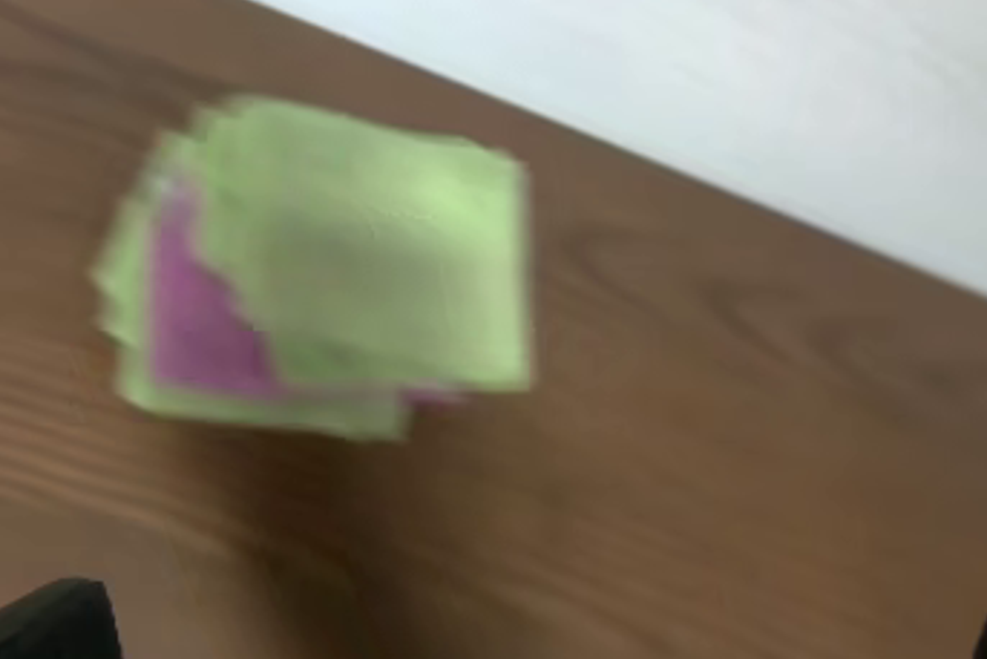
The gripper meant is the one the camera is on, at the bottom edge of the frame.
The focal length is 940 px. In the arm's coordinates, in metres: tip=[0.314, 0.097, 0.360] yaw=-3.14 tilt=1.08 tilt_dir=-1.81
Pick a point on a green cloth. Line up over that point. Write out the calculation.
Green cloth: at (361, 228)
Where the gripper would land: below the image
Offset right in the image ~ 0.026 m
Offset up in the image ~ 0.237 m
Image right, in the arm's axes = (cos(yaw), sin(yaw)) = (cos(-3.14), sin(-3.14)) = (-1.000, -0.002)
Image up, in the arm's axes = (-sin(yaw), cos(yaw)) = (0.002, -1.000)
Move = offset right * image right + offset up * image up = 0.026 * (-1.000, -0.002) + 0.237 * (0.002, -1.000) = (-0.026, -0.237) m
Target = tip + move = (0.314, 0.097) + (-0.026, -0.237) = (0.288, -0.140) m
Length of the move = sqrt((-0.026)**2 + (-0.237)**2) = 0.238 m
Already lined up (within 0.02 m)? 0.238 >= 0.02, so no
